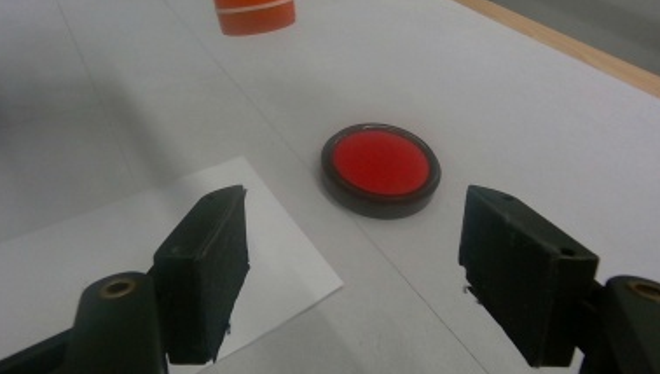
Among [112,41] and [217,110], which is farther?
[112,41]

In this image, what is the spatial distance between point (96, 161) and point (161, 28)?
176mm

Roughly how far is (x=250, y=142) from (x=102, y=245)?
10.2 cm

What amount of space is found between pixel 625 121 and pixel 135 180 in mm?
346

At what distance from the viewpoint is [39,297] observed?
159mm

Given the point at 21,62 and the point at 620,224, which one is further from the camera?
the point at 21,62

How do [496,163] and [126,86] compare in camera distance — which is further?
[126,86]

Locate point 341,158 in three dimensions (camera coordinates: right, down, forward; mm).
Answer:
(6, -17, 220)

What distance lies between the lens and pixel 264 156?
23.3 centimetres

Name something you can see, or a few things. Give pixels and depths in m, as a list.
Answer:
- red cap (379, 170): 0.214 m

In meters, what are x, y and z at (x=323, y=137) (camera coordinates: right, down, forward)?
(-0.004, -0.033, 0.250)

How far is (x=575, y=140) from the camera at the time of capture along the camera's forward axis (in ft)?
0.883

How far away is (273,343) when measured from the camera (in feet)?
0.506

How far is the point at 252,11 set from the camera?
7.20 inches

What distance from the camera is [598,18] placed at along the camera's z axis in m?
1.412

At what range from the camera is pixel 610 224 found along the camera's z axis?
8.49 inches

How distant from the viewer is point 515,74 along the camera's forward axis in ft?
1.082

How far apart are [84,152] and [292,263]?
0.147 metres
